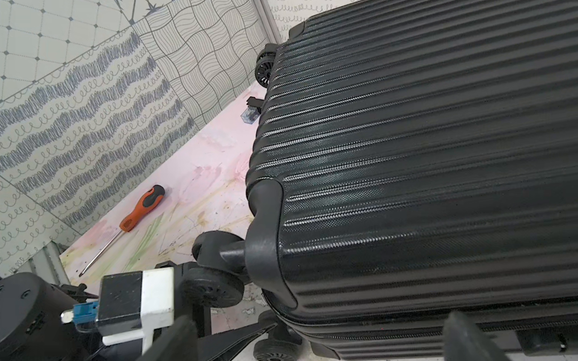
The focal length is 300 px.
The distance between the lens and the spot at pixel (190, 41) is 762 mm.
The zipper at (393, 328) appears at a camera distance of 231 mm.
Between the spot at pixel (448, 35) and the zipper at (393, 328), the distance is 248 mm.
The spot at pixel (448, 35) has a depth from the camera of 273 mm.
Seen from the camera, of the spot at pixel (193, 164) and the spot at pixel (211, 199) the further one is the spot at pixel (193, 164).
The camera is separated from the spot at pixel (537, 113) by 184 mm.
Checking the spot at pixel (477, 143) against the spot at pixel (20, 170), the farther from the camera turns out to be the spot at pixel (20, 170).
